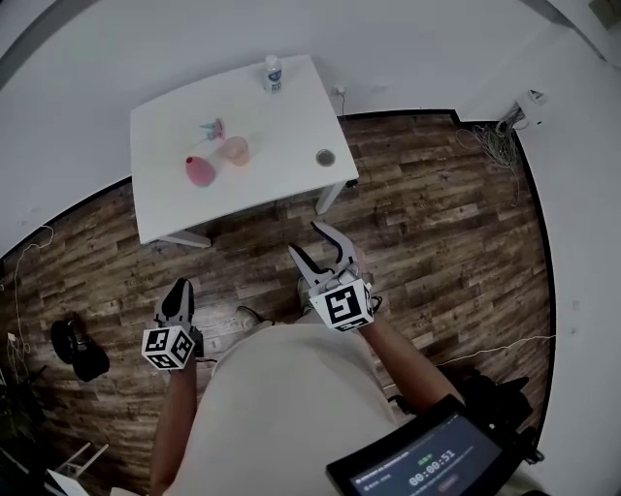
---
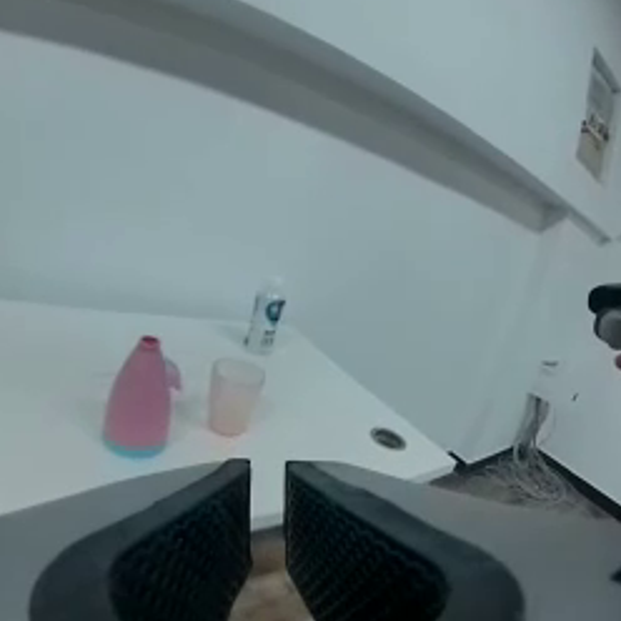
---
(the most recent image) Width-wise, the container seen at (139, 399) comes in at 7.7 cm.
